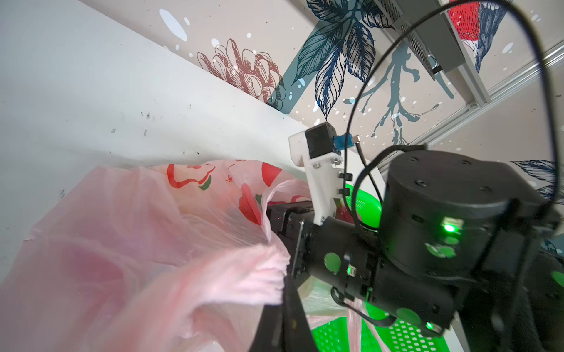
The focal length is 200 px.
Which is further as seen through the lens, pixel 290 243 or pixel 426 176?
pixel 290 243

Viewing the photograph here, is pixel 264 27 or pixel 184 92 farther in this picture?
pixel 264 27

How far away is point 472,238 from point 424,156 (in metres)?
0.053

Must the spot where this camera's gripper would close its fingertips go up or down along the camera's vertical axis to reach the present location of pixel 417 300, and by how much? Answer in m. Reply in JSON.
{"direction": "down", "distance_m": 0.029}

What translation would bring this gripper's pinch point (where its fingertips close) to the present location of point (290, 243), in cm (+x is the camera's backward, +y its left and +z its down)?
(-7.4, -0.8, 0.7)

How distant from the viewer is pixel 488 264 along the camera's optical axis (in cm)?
11.1

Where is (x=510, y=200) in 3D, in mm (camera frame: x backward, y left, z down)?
(-95, -111, 13)

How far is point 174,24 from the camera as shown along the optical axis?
446mm

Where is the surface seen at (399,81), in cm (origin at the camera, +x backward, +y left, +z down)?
(-63.9, -38.3, -27.6)

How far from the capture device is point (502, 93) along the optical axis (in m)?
0.667

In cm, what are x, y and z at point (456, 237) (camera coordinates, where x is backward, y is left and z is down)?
(-9.8, -8.7, 3.0)

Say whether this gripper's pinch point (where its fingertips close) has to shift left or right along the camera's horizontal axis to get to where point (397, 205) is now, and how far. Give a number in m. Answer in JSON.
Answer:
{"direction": "right", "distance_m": 0.067}

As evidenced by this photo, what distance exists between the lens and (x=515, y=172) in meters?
0.114

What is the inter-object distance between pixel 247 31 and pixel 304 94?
0.232 metres

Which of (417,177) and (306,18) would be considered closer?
(417,177)

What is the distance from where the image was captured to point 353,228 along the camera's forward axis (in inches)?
6.84

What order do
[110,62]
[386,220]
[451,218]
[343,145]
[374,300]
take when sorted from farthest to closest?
[110,62]
[343,145]
[374,300]
[386,220]
[451,218]

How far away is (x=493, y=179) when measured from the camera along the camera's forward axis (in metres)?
0.107

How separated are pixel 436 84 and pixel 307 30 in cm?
48.8

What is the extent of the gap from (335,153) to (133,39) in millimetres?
490

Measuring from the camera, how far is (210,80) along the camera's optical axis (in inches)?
19.78

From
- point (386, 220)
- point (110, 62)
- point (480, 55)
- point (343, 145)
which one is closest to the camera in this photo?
point (386, 220)

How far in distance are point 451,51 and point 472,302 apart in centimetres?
46.4

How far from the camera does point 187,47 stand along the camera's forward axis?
483 mm

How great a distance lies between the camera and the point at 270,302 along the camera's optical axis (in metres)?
0.076

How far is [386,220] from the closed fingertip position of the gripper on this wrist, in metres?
0.078

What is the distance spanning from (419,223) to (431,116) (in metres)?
0.862
